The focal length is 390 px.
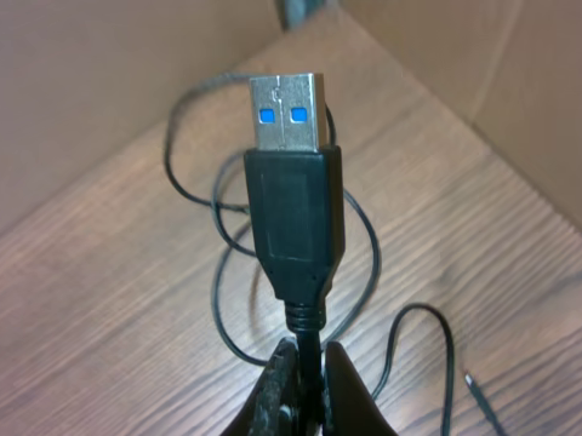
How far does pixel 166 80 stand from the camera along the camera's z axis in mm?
424

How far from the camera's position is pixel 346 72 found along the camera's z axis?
1.387 feet

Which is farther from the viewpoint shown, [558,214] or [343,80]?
[343,80]

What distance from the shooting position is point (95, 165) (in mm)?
456

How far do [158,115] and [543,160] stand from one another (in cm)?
39.1

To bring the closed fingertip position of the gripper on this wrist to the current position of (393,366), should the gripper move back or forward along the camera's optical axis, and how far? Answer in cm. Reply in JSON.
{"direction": "forward", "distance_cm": 22.9}

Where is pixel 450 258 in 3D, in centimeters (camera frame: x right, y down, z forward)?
(14.2, 3.6, 33.8)

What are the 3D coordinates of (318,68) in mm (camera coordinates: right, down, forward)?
(31, -166, 433)

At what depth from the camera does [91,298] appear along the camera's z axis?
409 mm

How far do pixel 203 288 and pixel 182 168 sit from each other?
0.439 feet

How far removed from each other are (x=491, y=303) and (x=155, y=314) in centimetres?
30.7

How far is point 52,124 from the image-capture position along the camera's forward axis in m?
0.390

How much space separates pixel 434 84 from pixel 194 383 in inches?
14.24

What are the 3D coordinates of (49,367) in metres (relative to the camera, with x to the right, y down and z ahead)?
(-0.233, 0.145, 0.396)

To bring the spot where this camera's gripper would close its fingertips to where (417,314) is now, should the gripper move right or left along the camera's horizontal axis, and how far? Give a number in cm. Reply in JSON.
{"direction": "right", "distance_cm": 10.2}

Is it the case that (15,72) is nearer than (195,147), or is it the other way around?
(15,72)

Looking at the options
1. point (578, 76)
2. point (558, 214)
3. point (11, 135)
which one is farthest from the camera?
point (11, 135)

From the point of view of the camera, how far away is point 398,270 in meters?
0.346

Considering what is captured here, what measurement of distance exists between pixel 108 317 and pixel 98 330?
14mm

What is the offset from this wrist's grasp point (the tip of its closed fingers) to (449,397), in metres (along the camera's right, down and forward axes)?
(0.120, 0.110, 0.211)

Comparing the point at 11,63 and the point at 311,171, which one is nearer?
the point at 311,171

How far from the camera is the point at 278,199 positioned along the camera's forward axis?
84 mm

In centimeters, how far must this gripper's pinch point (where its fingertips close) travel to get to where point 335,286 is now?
26.5

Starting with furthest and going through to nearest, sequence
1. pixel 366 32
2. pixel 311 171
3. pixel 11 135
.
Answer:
pixel 366 32
pixel 11 135
pixel 311 171

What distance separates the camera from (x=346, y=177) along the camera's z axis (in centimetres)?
38.5

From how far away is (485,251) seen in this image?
0.333 meters

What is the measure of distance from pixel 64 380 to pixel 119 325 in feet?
0.232
